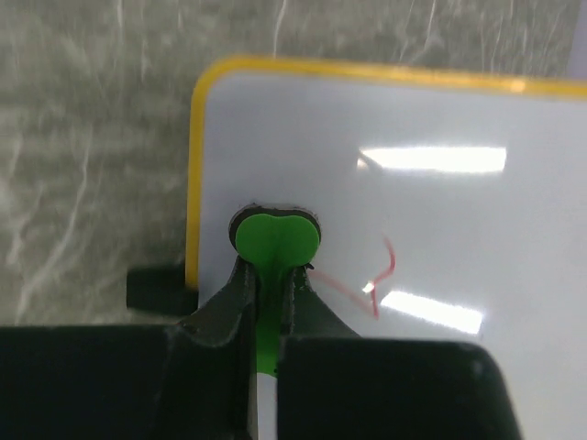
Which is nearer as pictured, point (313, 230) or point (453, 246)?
point (313, 230)

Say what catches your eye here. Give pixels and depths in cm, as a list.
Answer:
- green eraser [274, 240]: 12.5 cm
- board [413, 119]: 13.9 cm
- reddish scribble [392, 260]: 15.2 cm

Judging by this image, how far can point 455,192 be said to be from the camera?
0.474 ft

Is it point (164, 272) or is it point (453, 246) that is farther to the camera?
point (164, 272)

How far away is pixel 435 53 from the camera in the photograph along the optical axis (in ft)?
0.858

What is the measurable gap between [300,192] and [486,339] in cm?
10.5

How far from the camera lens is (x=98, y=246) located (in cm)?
16.0

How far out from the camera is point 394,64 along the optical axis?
241 millimetres

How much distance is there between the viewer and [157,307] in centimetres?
16.2

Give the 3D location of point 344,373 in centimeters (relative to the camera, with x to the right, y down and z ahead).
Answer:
(0.5, 1.3, 3.2)

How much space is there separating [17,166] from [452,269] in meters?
0.180

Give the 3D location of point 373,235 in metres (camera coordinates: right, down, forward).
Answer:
(0.034, 0.005, 0.149)

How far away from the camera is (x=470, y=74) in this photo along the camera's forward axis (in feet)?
0.957

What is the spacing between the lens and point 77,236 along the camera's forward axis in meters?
0.154

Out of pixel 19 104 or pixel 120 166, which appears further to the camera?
pixel 120 166

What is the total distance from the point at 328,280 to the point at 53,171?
12.2 centimetres

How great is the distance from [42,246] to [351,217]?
0.129 meters

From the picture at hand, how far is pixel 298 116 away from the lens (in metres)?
0.139
